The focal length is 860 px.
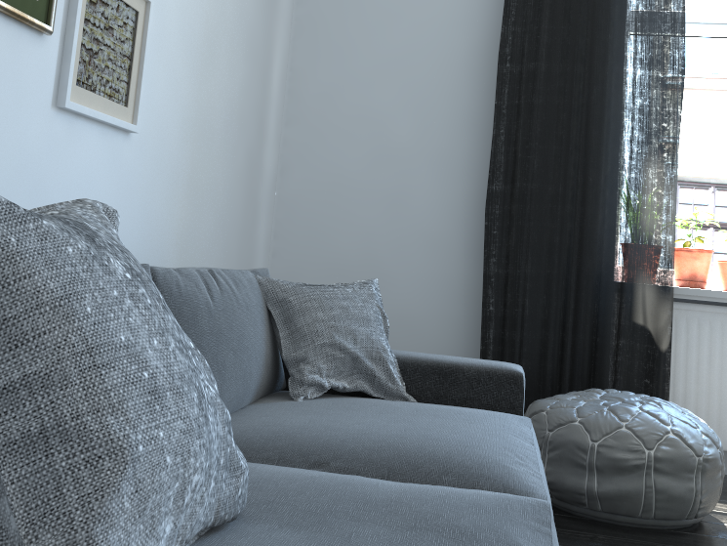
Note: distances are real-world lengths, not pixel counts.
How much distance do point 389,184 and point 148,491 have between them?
3.12 m

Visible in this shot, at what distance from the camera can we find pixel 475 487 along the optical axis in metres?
1.72

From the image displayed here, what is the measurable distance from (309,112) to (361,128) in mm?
263

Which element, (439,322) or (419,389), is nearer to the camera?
(419,389)

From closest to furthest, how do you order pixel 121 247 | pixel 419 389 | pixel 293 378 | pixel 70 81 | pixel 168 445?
pixel 168 445, pixel 121 247, pixel 70 81, pixel 293 378, pixel 419 389

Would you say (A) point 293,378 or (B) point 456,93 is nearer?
(A) point 293,378

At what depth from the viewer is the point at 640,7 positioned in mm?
3674

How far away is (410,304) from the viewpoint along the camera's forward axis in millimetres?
3967

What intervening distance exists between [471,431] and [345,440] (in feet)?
1.16

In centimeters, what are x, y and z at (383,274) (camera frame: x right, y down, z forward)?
(9, 1, 399)

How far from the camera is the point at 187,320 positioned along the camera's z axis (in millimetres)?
1906

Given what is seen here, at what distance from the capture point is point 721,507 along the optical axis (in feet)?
10.8

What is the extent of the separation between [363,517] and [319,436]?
550mm

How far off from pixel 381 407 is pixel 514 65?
1997mm

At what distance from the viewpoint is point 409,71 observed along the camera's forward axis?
13.0ft

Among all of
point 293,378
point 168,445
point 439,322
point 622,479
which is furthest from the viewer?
point 439,322

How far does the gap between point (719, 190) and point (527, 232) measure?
1.17 meters

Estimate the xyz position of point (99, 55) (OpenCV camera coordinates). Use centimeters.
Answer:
(-69, -56, 217)

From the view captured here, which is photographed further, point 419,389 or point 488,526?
point 419,389

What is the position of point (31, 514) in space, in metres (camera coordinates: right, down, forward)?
(-0.32, 0.23, 0.86)

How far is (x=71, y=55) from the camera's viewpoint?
6.51 ft

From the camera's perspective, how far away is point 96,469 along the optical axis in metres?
0.89

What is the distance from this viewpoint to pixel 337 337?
2488 mm
